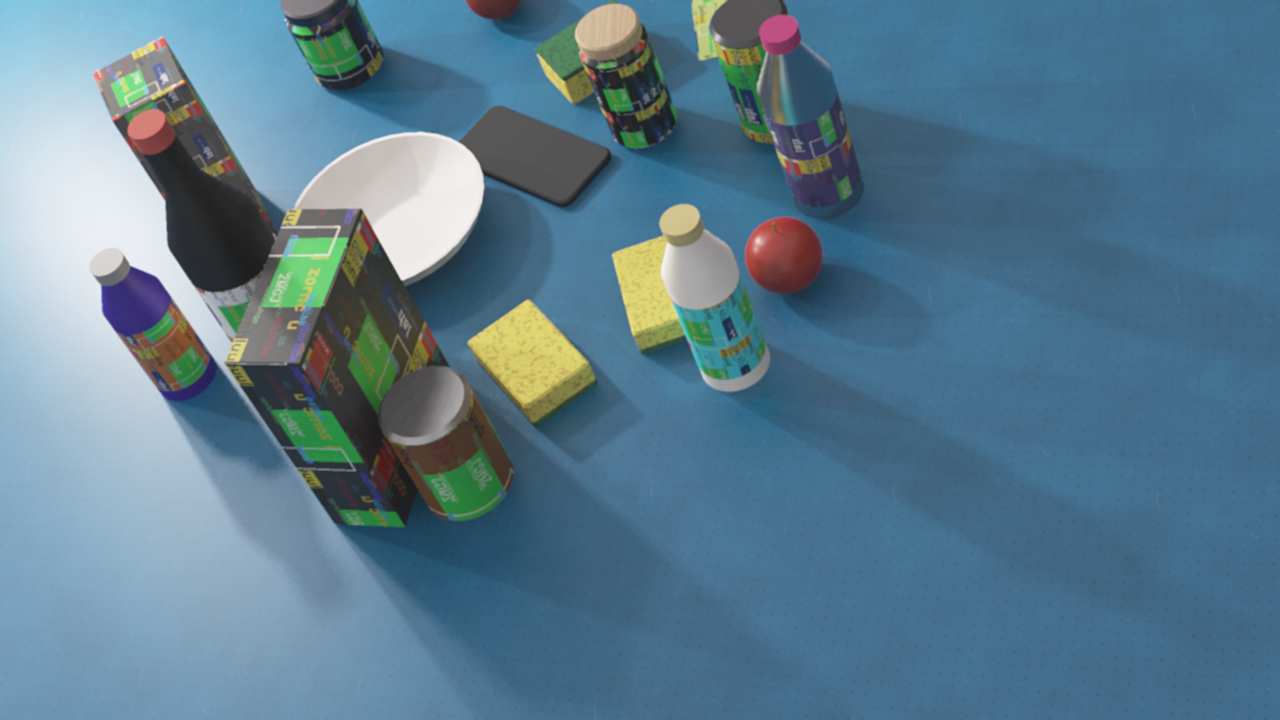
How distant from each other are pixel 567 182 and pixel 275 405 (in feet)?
1.30

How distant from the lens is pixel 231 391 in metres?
1.81

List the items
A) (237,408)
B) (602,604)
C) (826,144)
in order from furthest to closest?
(237,408)
(826,144)
(602,604)

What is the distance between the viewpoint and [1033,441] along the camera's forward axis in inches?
61.19

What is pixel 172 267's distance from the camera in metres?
1.93

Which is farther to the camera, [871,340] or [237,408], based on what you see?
[237,408]

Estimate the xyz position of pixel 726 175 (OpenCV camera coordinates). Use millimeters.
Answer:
(74, -157, 1808)

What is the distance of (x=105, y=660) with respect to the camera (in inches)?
65.63

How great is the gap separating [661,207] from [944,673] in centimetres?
52.6

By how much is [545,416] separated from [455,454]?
0.12 m

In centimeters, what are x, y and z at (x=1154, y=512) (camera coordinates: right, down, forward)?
(36.0, 10.7, 148.9)

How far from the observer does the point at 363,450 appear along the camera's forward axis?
62.95 inches

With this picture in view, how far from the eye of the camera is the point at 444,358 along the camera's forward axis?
1728 mm

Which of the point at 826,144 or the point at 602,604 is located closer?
the point at 602,604

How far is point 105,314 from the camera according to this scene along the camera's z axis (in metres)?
1.75

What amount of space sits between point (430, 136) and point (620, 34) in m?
0.22

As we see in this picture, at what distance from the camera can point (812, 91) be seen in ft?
5.40
